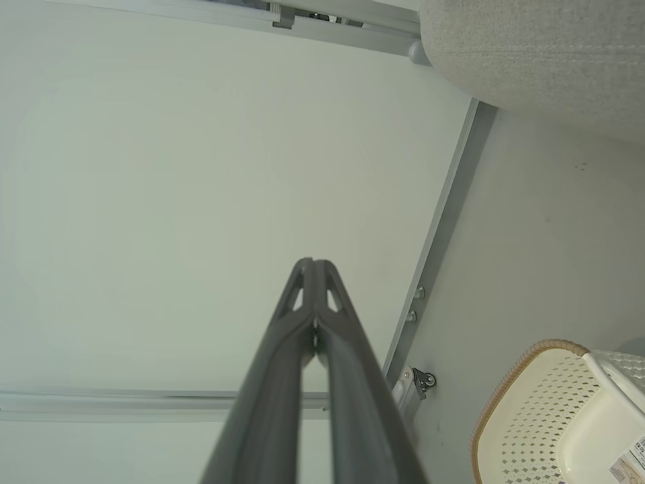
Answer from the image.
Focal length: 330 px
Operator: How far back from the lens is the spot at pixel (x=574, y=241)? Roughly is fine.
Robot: Roughly 0.52m.
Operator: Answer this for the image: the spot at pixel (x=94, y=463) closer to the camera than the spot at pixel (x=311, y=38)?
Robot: no
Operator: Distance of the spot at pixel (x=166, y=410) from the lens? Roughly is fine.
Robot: Close to 0.80m.
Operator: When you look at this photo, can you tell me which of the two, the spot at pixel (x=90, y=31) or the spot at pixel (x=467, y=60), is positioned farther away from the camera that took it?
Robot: That would be the spot at pixel (x=90, y=31).
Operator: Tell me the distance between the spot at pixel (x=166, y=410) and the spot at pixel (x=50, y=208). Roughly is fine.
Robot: Best guess: 0.55m.
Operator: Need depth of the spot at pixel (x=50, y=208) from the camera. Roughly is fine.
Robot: I'd estimate 0.66m.
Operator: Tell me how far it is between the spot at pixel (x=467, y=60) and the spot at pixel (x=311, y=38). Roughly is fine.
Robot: Approximately 0.38m.
